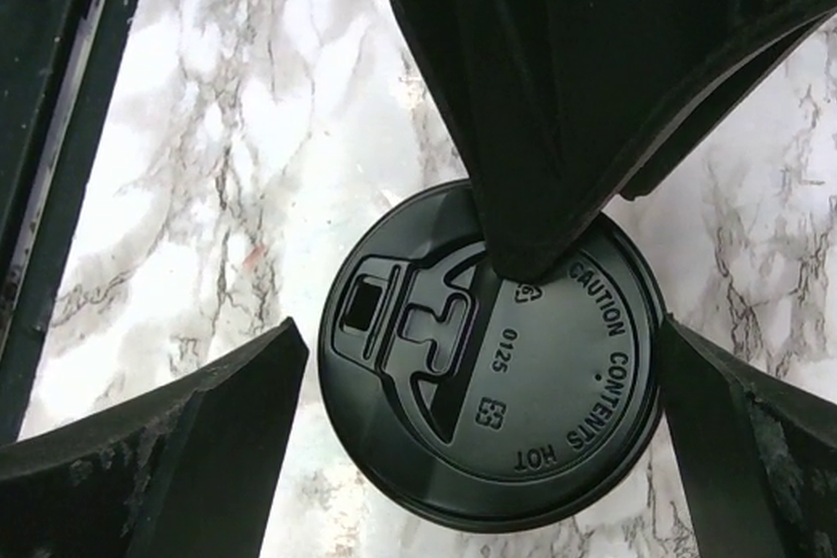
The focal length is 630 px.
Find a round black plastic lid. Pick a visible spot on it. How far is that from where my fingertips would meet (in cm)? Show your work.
Where the fingertips would meet: at (476, 344), depth ≈ 14.9 cm
Round black plastic lid: at (492, 401), depth ≈ 14.8 cm
Ahead = object depth − fingertip depth = 14.8 − 14.9 = -0.1 cm
Right of the fingertips ≈ 0.4 cm
Down from the fingertips ≈ 1.3 cm
Straight-line distance = √(ahead² + right² + down²) = √((-0.1)² + 0.4² + 1.3²) = 1.4 cm
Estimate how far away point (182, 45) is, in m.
0.310
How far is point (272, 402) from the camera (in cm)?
13.1
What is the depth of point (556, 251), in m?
0.143
